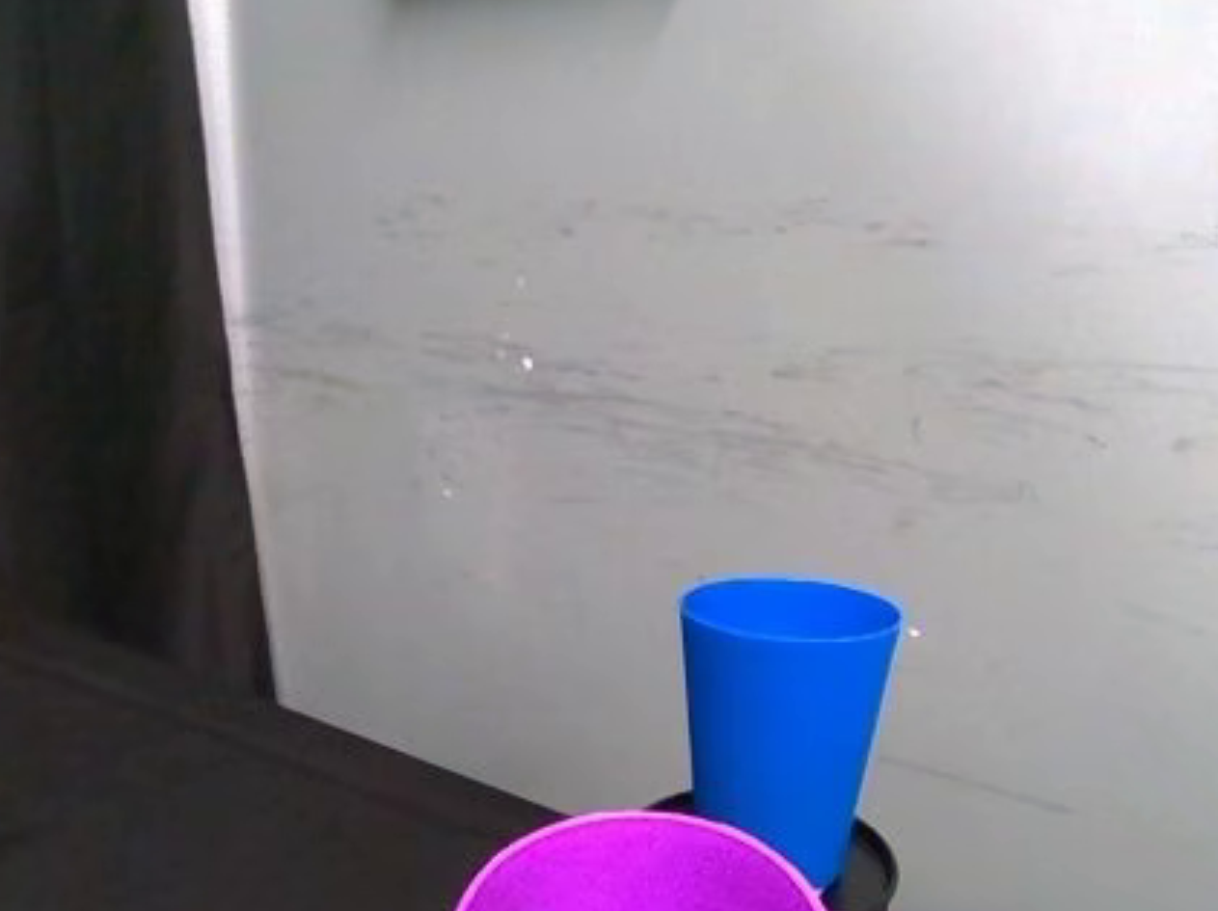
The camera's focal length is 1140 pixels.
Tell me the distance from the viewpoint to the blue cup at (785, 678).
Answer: 30.4 cm from the camera.
